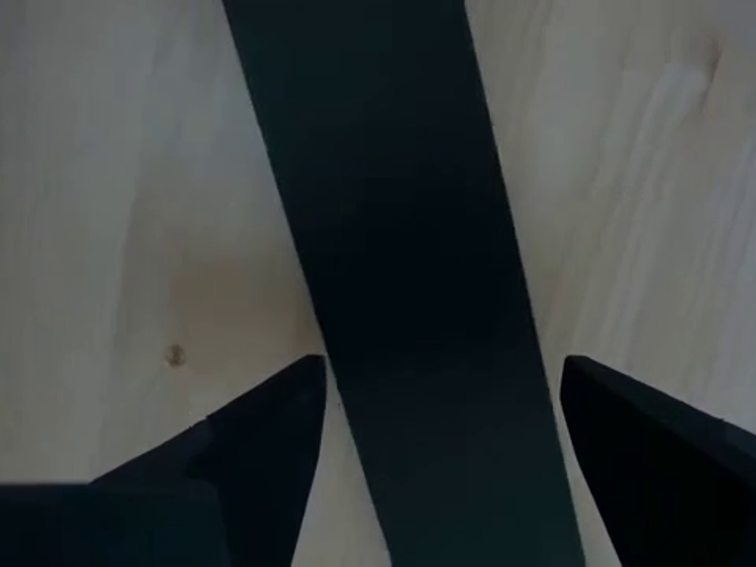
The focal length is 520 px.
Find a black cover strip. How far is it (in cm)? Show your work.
Position in the image: (361, 65)
Endpoints: (313, 303), (517, 255)
Span in pixels = sqrt((517 - 313)**2 + (303 - 255)**2) = 210 px
Actual span ~ 5.2 cm
Depth = focal length * actual span / span in pixels = 520 * 5.2 / 210 = 12.9 cm
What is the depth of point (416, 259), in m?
0.127
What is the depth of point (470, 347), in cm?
13.2
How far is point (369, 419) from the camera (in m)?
0.133
